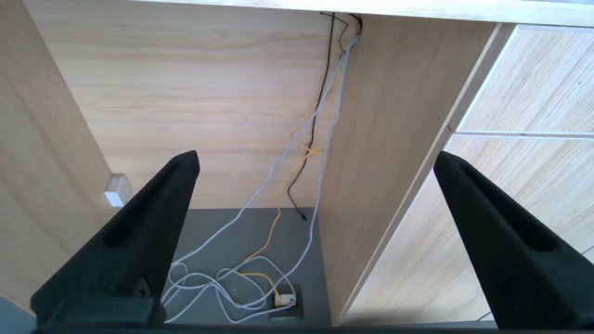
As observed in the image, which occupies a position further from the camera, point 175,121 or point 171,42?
point 175,121

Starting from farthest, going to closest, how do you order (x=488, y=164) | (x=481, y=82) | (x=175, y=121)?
(x=175, y=121) → (x=488, y=164) → (x=481, y=82)

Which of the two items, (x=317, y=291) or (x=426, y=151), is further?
(x=317, y=291)

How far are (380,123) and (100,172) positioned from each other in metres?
0.887

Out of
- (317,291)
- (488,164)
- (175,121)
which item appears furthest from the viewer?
(317,291)

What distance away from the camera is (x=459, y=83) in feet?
1.164

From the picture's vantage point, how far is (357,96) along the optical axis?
0.741 metres

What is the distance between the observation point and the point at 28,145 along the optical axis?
70.8 cm

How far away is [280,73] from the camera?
2.787 ft

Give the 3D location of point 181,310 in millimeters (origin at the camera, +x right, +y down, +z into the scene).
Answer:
(-386, 442, 1020)

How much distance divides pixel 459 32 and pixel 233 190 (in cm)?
96.0

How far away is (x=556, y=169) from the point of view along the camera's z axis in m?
0.419

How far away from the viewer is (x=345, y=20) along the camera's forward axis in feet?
2.454

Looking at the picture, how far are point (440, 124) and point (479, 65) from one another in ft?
0.287

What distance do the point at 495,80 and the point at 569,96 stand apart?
0.093 m

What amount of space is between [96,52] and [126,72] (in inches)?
3.02

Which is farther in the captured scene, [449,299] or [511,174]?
[449,299]

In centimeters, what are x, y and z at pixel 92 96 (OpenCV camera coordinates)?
(-57.9, -21.9, 86.6)

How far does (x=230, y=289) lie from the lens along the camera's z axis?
1062 mm

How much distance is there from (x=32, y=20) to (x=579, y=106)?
1.031 metres

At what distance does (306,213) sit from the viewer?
1.258 meters

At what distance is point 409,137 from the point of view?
48.1 cm

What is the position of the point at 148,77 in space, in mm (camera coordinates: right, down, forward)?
(-408, -261, 837)
